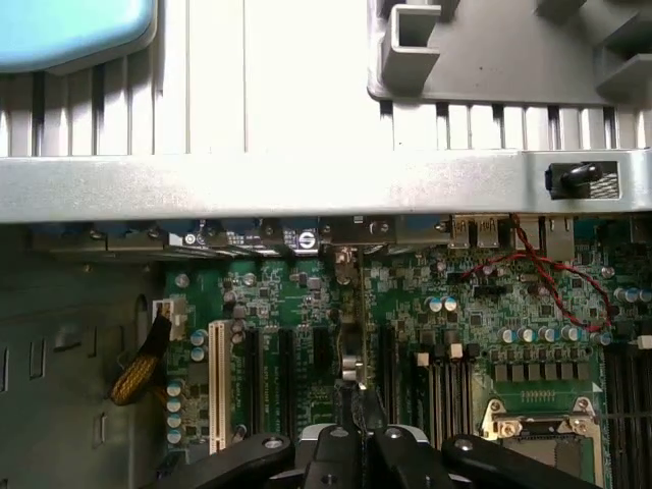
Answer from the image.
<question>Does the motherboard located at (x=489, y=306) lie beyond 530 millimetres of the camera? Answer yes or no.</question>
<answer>no</answer>
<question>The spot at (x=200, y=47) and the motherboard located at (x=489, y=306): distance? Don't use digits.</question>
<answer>two hundred sixty-one millimetres</answer>
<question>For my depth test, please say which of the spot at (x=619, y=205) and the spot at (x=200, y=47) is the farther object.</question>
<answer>the spot at (x=200, y=47)</answer>
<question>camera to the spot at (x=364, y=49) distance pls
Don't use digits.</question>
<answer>two hundred eighty millimetres</answer>
